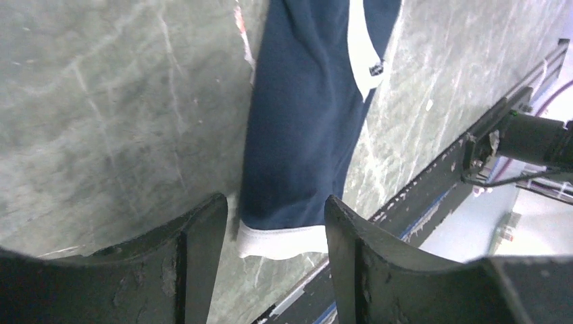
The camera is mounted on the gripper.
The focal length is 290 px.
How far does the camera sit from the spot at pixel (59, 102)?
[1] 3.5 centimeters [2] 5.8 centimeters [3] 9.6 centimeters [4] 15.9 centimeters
3
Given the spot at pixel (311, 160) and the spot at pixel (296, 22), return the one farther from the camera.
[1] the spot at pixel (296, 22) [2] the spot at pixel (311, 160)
2
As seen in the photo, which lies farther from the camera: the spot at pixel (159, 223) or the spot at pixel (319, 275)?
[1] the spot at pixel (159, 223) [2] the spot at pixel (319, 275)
2
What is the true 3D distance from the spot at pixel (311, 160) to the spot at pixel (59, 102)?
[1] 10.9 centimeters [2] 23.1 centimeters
1
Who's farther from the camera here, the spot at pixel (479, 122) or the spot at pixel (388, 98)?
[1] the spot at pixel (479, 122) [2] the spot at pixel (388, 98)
1
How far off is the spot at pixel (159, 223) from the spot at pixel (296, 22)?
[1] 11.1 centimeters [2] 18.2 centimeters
1
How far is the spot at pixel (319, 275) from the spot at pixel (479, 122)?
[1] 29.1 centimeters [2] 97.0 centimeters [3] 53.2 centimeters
1
